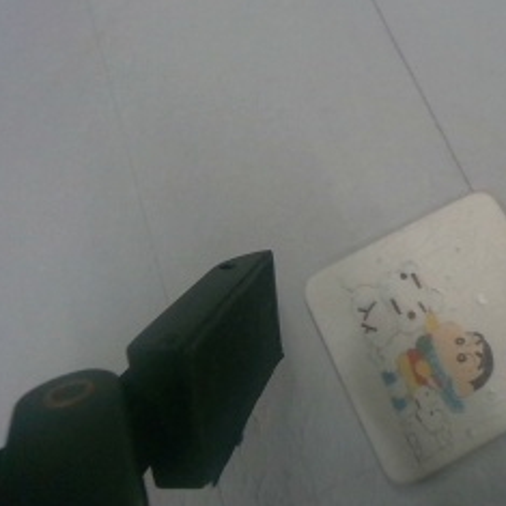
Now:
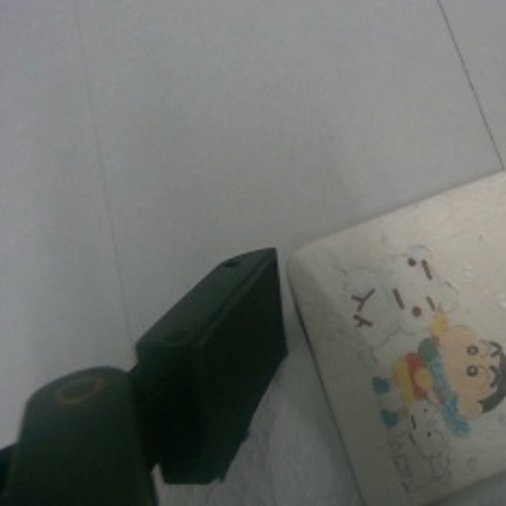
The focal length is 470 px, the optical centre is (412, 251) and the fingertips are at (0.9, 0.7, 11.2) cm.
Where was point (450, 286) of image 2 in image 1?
[436, 291]
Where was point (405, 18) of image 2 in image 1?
[379, 79]
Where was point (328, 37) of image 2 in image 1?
[318, 103]
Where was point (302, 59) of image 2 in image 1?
[299, 123]
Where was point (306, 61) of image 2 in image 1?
[303, 125]
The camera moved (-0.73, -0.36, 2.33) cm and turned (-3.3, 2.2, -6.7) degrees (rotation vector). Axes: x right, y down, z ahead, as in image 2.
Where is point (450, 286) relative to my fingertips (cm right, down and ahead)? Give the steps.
Same point in image 1: (436, 291)
Lens distortion: small
With the camera's turn undone = (436, 291) rotated by (3.3, -2.2, 6.7) degrees = (415, 265)
Parallax in x = 415 - 450 = -35 px
Pixels from centre = 415 - 412 = 3 px
Depth = (focal length * move right - pixels from centre * move ahead) / parallax = (470 * (-0.73) - 3 * 2.33) / (-35) = (-343.1 - 6.99) / (-35) = -350.09 / (-35) = 10.0 cm
Right of the camera = (x - centre x) * depth / focal length = (450 - 412) * 10.0 / 470 = 0.8 cm
Down from the camera = (y - centre y) * depth / focal length = (286 - 251) * 10.0 / 470 = 0.7 cm
Offset = (right, down, depth) - fingertips = (0.8, 0.7, 10.0) - (0.9, 0.7, 11.2) = (-0.1, 0.0, -1.2) cm
Is that point where the fingertips would close? yes
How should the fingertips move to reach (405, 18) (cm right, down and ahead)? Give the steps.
Same point in image 1: (379, 79)
Lens distortion: small
With the camera's turn undone = (379, 79) rotated by (3.3, -2.2, 6.7) degrees = (382, 43)
Parallax in y = 43 - 18 = 25 px
Pixels from centre = 43 - 251 = -208 px
Depth = (focal length * move down - pixels from centre * move ahead) / parallax = (470 * (-0.36) - (-208) * 2.33) / 25 = (-169.2 - (-484.64)) / 25 = 315.44 / 25 = 12.6 cm
Right of the camera = (x - centre x) * depth / focal length = (405 - 412) * 12.6 / 470 = -0.2 cm
Down from the camera = (y - centre y) * depth / focal length = (18 - 251) * 12.6 / 470 = -6.2 cm
Offset = (right, down, depth) - fingertips = (-0.2, -6.2, 12.6) - (0.9, 0.7, 11.2) = (-1.1, -6.9, 1.4) cm
Is that point where the fingertips would close? no
